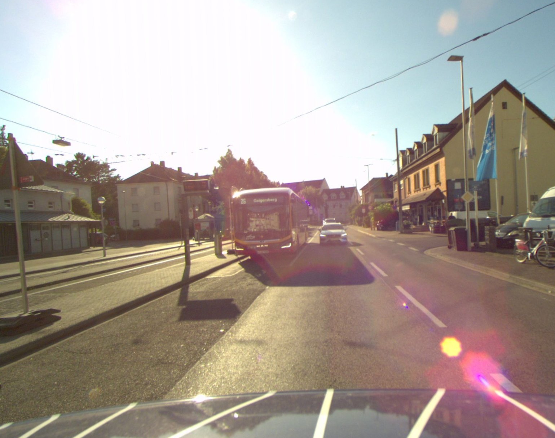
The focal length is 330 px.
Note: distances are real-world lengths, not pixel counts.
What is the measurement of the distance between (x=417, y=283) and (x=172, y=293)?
20.9 feet

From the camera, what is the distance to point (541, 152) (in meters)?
25.6

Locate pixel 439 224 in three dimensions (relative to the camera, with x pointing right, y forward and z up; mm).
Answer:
(14336, 26854, -452)

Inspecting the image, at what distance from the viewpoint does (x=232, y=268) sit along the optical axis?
43.8 feet

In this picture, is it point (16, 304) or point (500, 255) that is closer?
point (16, 304)

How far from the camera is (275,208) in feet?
47.1

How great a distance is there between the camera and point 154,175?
64.9 m

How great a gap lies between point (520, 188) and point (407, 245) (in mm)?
15626

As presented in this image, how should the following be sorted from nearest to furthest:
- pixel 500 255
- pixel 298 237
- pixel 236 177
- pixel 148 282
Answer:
pixel 148 282 → pixel 500 255 → pixel 298 237 → pixel 236 177

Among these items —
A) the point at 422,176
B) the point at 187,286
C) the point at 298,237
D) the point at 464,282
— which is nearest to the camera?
the point at 464,282

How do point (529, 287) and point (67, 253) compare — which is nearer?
point (529, 287)

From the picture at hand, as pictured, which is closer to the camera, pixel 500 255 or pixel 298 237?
pixel 500 255

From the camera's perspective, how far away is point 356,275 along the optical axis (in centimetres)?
979

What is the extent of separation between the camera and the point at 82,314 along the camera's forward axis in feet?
23.1

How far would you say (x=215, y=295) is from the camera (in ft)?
27.7

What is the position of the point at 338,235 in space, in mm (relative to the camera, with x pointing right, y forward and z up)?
(4220, 21428, -1122)

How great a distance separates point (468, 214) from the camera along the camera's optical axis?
23.1 meters

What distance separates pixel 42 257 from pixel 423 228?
32191mm

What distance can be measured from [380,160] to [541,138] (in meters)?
14.4

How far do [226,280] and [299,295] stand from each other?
3.57 metres

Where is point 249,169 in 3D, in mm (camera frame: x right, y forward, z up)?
(-4630, 62997, 9122)

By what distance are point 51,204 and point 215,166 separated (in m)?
27.3

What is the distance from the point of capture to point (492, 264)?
9672 millimetres
